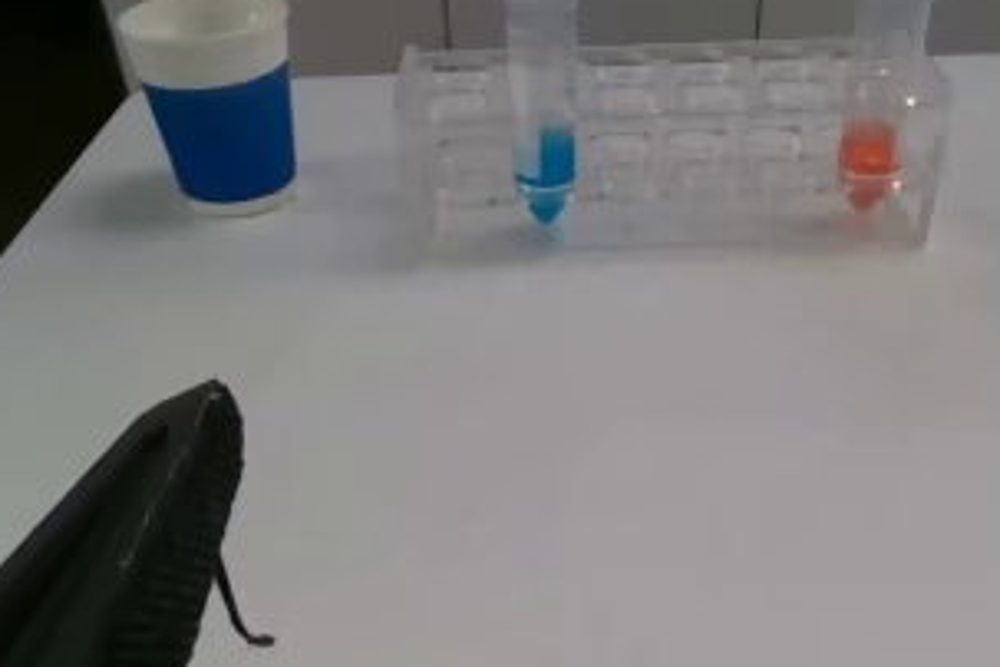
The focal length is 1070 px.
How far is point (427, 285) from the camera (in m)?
0.472
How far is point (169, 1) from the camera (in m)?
0.509
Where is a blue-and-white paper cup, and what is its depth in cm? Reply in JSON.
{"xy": [239, 153], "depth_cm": 50.7}
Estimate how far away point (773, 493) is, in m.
0.363
